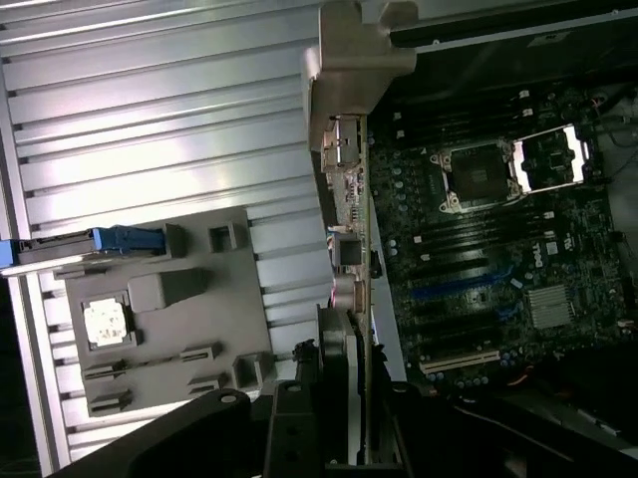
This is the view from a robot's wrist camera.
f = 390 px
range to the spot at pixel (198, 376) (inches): 17.6
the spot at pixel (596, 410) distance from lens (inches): 13.6
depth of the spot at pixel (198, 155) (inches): 18.0
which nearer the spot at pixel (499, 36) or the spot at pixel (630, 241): spot at pixel (499, 36)
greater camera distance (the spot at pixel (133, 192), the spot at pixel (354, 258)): spot at pixel (133, 192)
